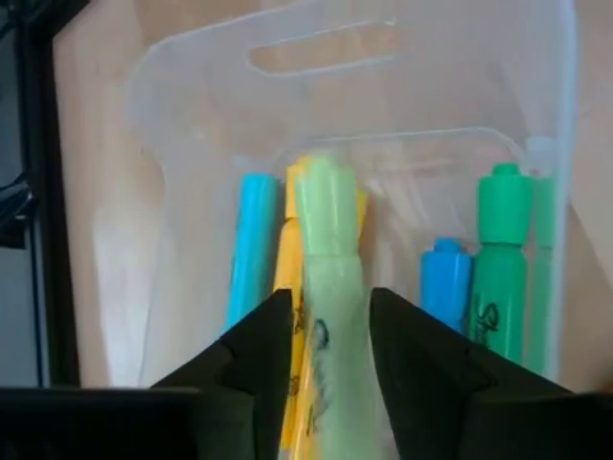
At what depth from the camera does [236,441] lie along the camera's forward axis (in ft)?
0.146

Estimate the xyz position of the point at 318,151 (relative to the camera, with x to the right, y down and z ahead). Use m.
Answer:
(0.006, -0.037, 0.198)

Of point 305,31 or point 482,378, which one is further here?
point 305,31

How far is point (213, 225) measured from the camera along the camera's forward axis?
225 millimetres

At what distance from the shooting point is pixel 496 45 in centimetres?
16.8

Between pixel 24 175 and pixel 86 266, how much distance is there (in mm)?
81

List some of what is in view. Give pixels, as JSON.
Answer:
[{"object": "pale green marker", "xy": [332, 294]}, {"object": "clear bin", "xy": [192, 152]}]

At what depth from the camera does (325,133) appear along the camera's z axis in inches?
7.77

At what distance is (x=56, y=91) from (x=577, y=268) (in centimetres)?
37.1

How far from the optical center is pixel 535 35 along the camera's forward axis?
162mm

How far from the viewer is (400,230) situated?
6.83 inches

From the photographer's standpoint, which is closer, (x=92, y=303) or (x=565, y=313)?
(x=565, y=313)

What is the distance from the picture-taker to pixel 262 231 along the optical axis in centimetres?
18.2

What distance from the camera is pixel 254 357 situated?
6.7 cm

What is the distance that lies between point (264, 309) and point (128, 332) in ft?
0.664

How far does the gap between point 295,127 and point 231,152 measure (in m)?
0.036

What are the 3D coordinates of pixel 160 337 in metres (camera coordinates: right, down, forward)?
(-0.086, 0.063, 0.240)

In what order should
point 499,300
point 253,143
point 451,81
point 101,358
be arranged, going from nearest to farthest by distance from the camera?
point 499,300 → point 451,81 → point 253,143 → point 101,358
